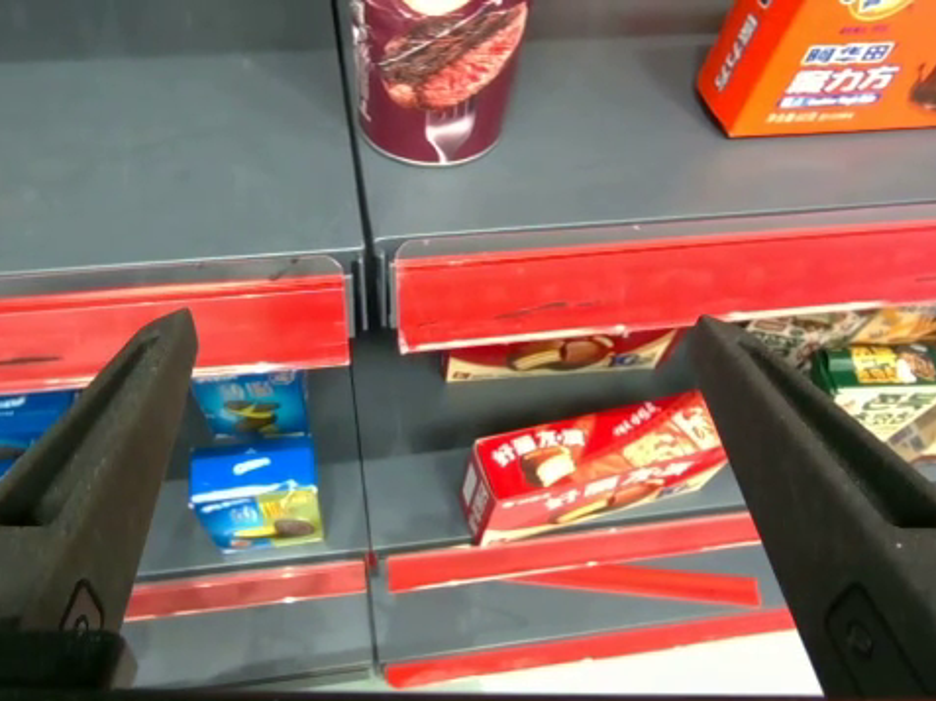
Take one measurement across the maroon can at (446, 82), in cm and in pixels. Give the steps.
Real size: about 6.0 cm
Opposite edges: (358, 82), (511, 82)
Size in pixels = 511 - 358 = 153 px
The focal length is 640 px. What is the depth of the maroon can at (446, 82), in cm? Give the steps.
Distance = focal length * real size / size in pixels = 640 * 6.0 / 153 = 25.1 cm
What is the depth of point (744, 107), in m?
0.266
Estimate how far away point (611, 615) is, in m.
0.868
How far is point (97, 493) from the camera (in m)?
0.082
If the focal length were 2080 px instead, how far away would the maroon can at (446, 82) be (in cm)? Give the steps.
Distance = focal length * real size / size in pixels = 2080 * 6.0 / 153 = 81.6 cm
